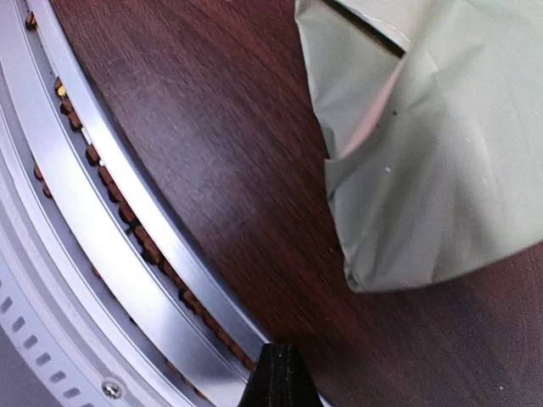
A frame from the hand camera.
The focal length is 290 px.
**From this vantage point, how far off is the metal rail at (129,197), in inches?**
Looks like 3.7 inches.

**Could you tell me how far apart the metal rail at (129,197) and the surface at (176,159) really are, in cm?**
Approximately 2.3 centimeters.

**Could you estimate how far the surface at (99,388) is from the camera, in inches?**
Close to 3.9 inches.

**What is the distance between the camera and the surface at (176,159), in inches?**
Somewhere near 3.7 inches.

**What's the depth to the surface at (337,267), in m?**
Estimated at 0.097 meters.

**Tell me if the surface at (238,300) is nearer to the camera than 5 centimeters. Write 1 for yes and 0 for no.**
0

